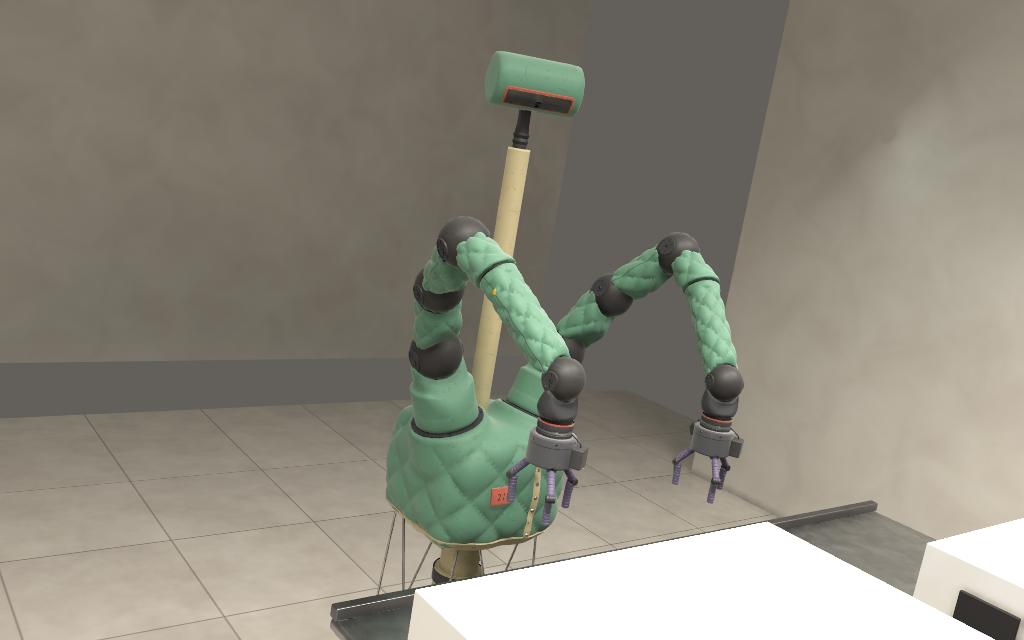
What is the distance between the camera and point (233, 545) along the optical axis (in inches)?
142.18

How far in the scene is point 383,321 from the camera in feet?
22.199

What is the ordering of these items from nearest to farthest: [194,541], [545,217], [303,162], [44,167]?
1. [194,541]
2. [44,167]
3. [303,162]
4. [545,217]

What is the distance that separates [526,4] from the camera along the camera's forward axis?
6817 millimetres

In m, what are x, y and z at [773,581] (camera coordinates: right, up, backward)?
(0.379, -0.379, -1.327)

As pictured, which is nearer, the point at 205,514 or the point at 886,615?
the point at 886,615

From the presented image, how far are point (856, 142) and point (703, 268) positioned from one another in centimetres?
296.4

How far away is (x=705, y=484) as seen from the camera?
5228mm

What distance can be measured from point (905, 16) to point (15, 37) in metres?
4.600

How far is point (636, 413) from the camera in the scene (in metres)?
6.472

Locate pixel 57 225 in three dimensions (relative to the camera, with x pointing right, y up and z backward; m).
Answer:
(-2.633, 0.547, -5.308)

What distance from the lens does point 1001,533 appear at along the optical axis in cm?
178.4

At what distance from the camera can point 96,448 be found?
4328 millimetres

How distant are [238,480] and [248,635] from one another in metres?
1.306

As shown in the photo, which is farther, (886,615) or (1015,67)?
(1015,67)

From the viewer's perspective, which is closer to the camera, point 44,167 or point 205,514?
point 205,514

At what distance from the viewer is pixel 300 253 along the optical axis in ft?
20.485

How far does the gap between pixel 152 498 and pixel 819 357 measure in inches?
128.74

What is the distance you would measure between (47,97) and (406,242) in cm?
251.5

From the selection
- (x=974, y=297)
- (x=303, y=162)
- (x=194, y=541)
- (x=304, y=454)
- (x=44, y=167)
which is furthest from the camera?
(x=303, y=162)

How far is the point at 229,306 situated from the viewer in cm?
604.0

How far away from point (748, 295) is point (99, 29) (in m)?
3.947

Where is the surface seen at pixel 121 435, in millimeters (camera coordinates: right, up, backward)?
(-1933, -572, -4535)
